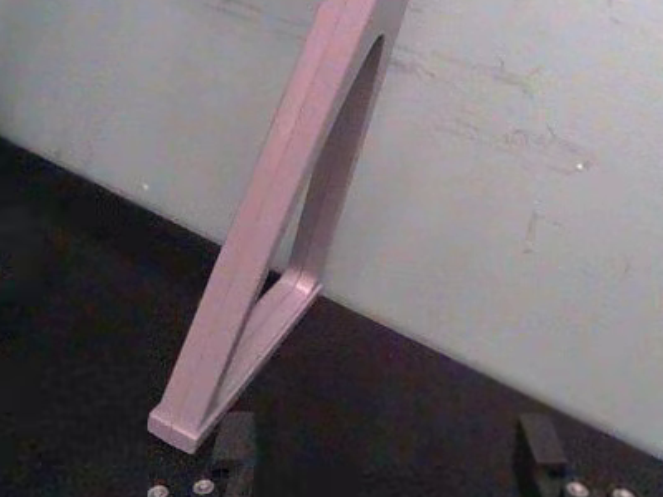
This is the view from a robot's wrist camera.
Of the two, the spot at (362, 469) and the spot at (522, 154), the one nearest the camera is the spot at (362, 469).
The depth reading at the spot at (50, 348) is thirty-three centimetres.
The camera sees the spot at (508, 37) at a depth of thirty-six centimetres.
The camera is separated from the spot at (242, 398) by thirty-four centimetres.
